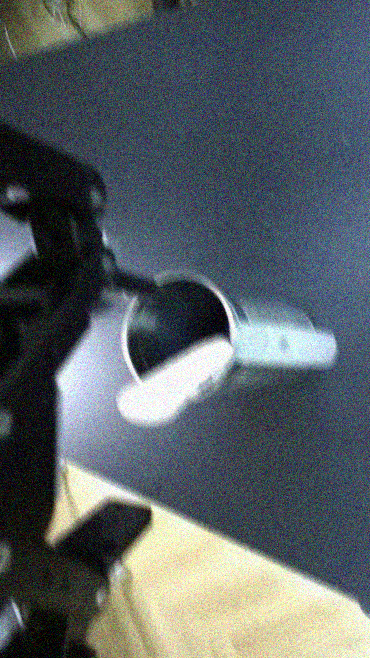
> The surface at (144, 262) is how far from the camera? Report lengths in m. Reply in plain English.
0.545 m or so.
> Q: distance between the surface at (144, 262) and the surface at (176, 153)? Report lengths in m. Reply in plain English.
Approximately 0.155 m.
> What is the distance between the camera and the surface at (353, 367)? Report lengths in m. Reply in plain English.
It's 0.404 m away.
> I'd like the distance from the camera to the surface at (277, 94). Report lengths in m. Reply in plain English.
Looks like 0.456 m.
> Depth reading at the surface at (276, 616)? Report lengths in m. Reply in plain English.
1.171 m, roughly.
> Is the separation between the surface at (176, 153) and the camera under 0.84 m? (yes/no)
Yes.
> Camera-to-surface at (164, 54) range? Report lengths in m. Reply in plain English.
Close to 0.541 m.
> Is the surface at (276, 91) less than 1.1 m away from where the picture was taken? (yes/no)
Yes.
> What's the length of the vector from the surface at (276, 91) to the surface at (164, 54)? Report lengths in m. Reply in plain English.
Just about 0.194 m.
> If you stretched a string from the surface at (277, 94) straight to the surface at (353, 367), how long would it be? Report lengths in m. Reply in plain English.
Roughly 0.336 m.
